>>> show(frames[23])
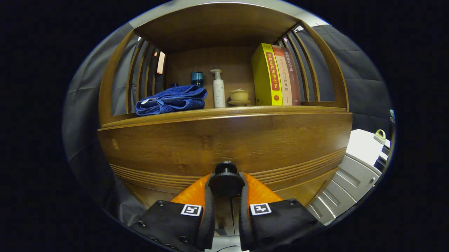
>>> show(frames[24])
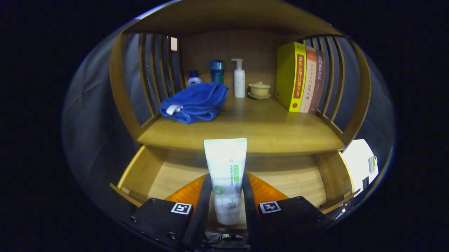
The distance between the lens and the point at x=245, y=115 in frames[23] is 0.140 m.
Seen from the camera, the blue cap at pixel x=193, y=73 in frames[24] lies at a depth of 0.484 m.
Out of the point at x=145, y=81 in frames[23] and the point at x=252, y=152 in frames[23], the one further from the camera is the point at x=145, y=81 in frames[23].
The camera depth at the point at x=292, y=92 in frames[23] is 0.358 m.
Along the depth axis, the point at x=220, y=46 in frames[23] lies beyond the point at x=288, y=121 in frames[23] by 0.334 m.
